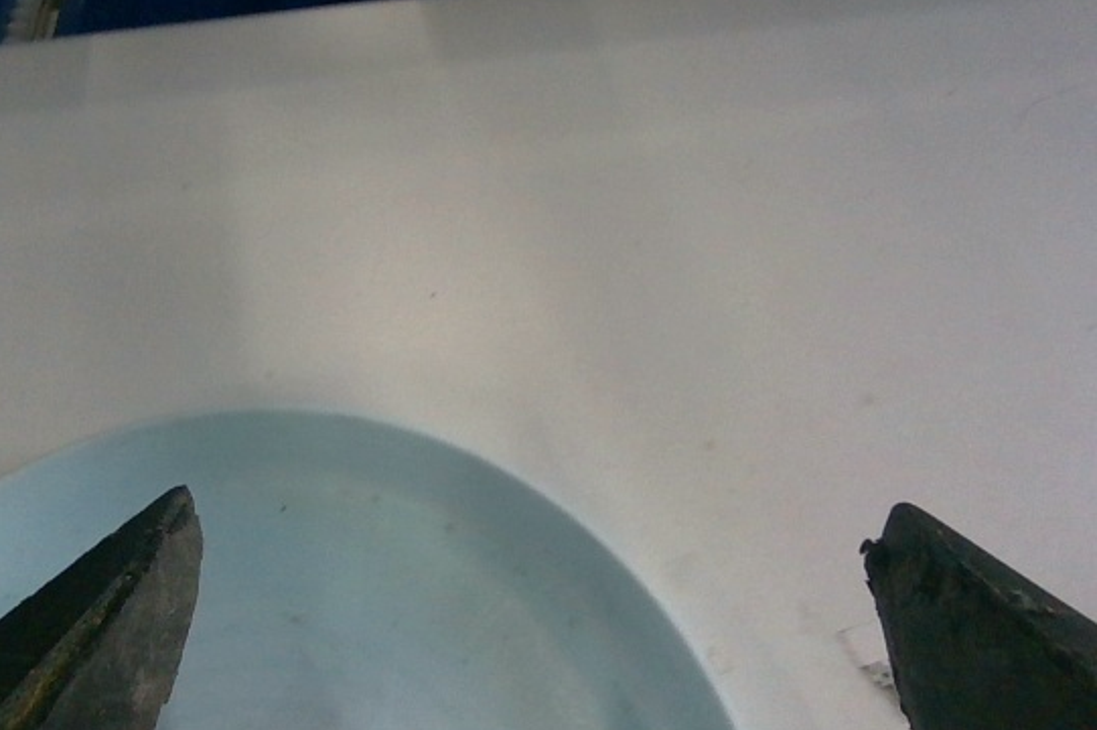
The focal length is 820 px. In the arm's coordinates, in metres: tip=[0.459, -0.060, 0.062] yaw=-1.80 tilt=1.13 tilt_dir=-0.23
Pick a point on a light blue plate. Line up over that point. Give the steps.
Light blue plate: pixel (408, 605)
Spot straight below the gripper: (509, 650)
Offset right in the picture ≈ -0.019 m
Offset up in the picture ≈ 0.008 m
Picture right, in the arm's axes = (cos(yaw), sin(yaw)) = (cos(-1.80), sin(-1.80)) = (-0.227, -0.974)
Picture up, in the arm's axes = (-sin(yaw), cos(yaw)) = (0.974, -0.227)
Move = offset right × picture right + offset up × picture up = -0.019 × (-0.227, -0.974) + 0.008 × (0.974, -0.227) = (0.012, 0.017) m
New position = tip + move = (0.459, -0.060) + (0.012, 0.017) = (0.471, -0.043) m
Length of the move = √(0.012² + 0.017²) = 0.021 m
Lined up to begin with (within 0.02 m)? 0.021 ≥ 0.02, so no
